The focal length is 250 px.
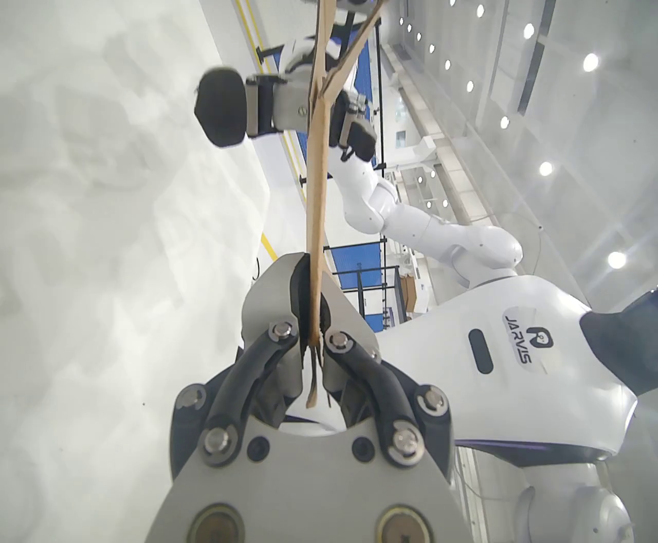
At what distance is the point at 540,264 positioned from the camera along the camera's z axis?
3789mm

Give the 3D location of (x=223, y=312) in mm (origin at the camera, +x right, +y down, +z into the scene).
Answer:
(-153, 61, 413)

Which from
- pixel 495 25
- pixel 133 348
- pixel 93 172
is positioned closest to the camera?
pixel 93 172

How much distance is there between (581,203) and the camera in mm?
2979

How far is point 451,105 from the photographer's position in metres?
5.119

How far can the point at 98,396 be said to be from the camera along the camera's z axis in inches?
7.85

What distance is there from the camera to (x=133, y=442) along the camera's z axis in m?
0.224

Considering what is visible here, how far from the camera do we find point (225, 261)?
434 millimetres

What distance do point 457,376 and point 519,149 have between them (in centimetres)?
520.3

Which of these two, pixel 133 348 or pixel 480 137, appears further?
pixel 480 137

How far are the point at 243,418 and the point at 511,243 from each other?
60.8cm

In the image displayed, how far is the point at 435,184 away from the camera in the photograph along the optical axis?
18.658 ft

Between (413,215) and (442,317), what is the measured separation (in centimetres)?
23.6

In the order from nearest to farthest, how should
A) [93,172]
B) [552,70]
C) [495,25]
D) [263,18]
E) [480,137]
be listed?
[93,172]
[263,18]
[552,70]
[495,25]
[480,137]

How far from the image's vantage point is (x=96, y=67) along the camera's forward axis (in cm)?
21.3

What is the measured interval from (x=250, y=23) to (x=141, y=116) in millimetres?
2882

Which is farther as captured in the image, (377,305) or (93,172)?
(377,305)

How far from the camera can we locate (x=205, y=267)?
1.233ft

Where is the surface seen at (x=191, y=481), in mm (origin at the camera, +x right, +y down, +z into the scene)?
(-26, 44, 50)

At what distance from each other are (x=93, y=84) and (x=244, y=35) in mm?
2823

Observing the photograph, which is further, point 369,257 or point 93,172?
point 369,257

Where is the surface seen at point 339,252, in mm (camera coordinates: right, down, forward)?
(401, -378, 4059)

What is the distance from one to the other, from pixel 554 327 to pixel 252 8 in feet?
10.433
